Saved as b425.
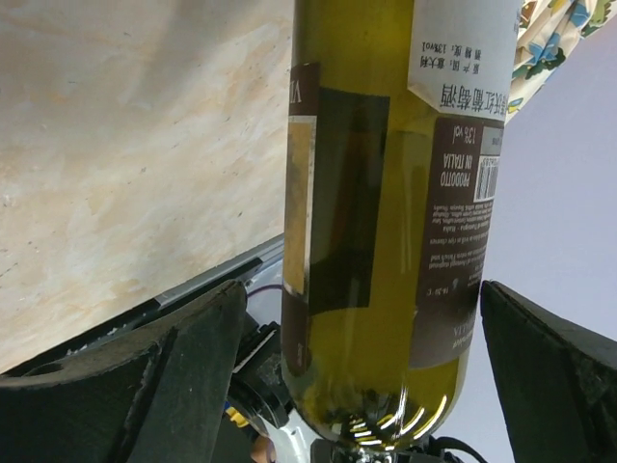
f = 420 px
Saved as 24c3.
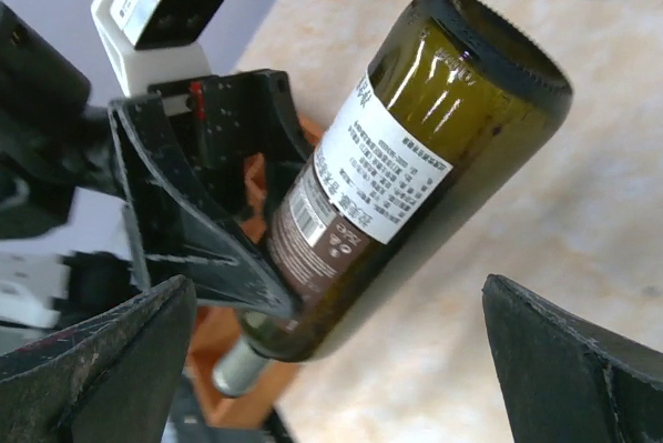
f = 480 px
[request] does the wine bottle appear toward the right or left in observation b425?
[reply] right
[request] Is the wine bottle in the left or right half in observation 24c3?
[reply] right
